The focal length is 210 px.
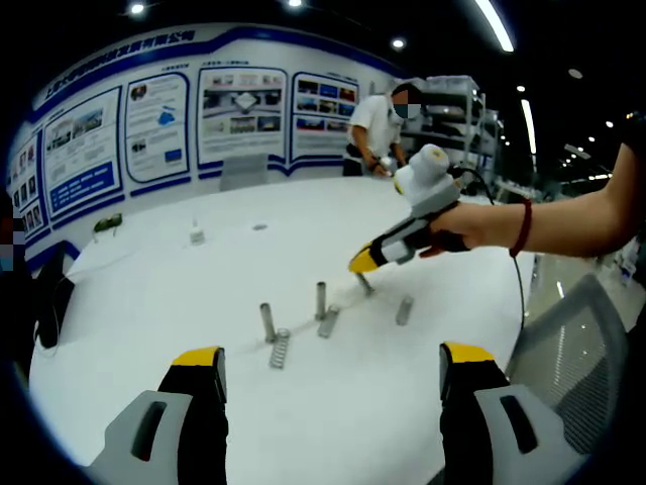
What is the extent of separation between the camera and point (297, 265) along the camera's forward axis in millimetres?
402

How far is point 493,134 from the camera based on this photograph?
2.29m

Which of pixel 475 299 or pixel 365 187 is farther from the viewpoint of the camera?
pixel 365 187

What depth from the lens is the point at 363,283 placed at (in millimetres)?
321

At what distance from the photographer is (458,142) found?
184.4cm

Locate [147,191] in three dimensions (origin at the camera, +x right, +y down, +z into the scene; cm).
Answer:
(-177.0, -55.3, 148.5)

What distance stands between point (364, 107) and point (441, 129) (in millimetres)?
1227

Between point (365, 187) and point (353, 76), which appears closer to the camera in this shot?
point (365, 187)

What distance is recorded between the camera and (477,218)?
0.663 feet

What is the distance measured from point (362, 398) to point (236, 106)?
235.5cm

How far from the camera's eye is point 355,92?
7.596 ft

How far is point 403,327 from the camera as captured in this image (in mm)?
267

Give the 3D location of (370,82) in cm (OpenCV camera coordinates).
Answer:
(60.6, -236.9, 235.0)

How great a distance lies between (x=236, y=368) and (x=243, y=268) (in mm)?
216

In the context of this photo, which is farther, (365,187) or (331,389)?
(365,187)

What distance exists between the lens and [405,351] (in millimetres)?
232

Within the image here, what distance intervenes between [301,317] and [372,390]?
0.14 metres

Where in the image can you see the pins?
(267,321)
